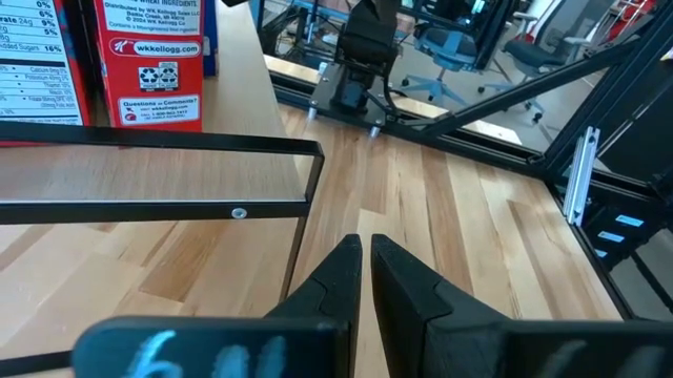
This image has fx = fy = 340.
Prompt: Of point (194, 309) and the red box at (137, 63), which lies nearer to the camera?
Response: the red box at (137, 63)

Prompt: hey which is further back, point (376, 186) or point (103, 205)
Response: point (376, 186)

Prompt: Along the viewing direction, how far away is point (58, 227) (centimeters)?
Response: about 29.5 centimeters

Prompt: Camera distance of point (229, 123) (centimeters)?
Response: about 21.7 centimeters

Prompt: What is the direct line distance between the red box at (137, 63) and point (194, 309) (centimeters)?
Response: about 19.3 centimeters

